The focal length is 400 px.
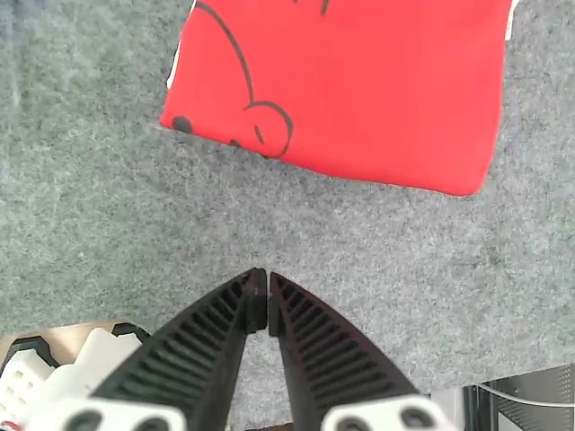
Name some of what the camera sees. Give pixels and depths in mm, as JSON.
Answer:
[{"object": "red shirt", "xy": [359, 81], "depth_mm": 177}]

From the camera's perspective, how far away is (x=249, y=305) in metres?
0.119

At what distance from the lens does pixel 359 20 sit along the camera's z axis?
17.9 centimetres

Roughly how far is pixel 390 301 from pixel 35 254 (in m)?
0.228

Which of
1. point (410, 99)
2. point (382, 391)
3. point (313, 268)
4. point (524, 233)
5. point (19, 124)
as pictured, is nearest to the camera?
point (382, 391)

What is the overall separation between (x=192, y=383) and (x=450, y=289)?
0.258 m

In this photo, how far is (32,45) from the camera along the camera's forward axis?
0.212m

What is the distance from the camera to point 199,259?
25.3 cm

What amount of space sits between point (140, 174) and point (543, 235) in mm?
292

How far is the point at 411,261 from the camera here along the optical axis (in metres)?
0.290

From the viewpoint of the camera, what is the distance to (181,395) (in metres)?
0.079

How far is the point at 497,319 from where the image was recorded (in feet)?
1.033

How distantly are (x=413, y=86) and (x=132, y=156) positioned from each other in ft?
0.516

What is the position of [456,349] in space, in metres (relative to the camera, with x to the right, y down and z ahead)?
(0.123, 0.103, 0.312)

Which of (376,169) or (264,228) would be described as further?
(264,228)

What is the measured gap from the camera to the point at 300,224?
0.265 meters

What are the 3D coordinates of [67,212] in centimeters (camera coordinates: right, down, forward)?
(-13.0, -0.2, 23.1)

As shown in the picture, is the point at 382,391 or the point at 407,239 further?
the point at 407,239
